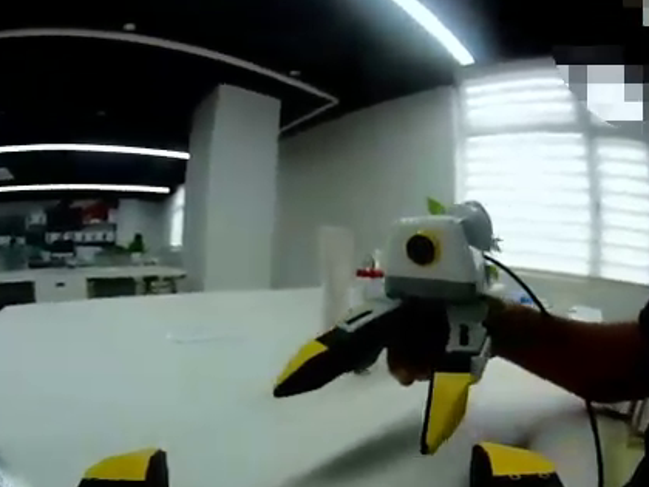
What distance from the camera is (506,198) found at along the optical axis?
92.68 inches

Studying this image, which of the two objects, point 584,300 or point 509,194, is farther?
point 509,194

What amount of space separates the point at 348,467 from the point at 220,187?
2.991 meters

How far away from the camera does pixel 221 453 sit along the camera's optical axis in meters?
0.200

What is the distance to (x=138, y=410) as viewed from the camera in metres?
0.244

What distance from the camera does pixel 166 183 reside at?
5.404 metres

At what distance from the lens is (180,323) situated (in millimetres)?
608

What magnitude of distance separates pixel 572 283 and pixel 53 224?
6301 millimetres

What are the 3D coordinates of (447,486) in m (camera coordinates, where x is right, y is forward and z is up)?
(0.089, 0.171, -0.163)

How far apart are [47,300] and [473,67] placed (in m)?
3.948

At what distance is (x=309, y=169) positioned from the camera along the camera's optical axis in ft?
13.359

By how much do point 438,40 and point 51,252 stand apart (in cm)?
552.2

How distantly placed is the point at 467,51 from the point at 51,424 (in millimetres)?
2915

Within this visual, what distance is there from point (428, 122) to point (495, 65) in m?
0.905

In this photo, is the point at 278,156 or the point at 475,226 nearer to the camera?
the point at 475,226

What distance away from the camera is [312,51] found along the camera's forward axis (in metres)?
2.787

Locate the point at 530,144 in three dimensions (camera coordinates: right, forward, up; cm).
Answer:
(164.7, 220.4, 87.2)

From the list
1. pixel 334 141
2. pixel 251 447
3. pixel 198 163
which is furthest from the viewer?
pixel 334 141

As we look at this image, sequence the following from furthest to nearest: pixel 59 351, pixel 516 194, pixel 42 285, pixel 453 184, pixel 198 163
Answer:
1. pixel 198 163
2. pixel 453 184
3. pixel 516 194
4. pixel 42 285
5. pixel 59 351

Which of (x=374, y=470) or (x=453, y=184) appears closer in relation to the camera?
(x=374, y=470)

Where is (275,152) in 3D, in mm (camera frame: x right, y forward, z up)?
(-488, 3283, 950)

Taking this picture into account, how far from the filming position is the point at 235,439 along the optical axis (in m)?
0.223

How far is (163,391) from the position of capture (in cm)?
29.5
